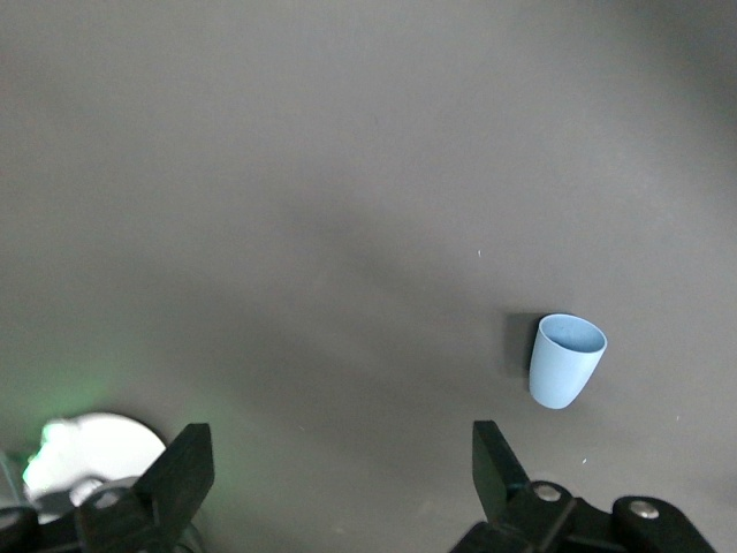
how far apart the surface at (620, 68) and the surface at (548, 302)
Answer in m. Roughly is fine.
about 0.27 m
For this image, determine the depth of the surface at (500, 308). Answer in m. Roughly is fine.
about 0.56 m
the surface at (620, 68) further from lens than the surface at (548, 302)
Yes or no?
no
dist the surface at (500, 308) to the surface at (369, 96) in m? Roughly is fine.
about 0.30 m
How much more remote from the camera is the surface at (257, 470) than the surface at (369, 96) in m? Roughly is fine.
about 0.22 m
Tell me the distance from the camera to the surface at (493, 213). Answer in m. Roughly is fine.
about 0.50 m
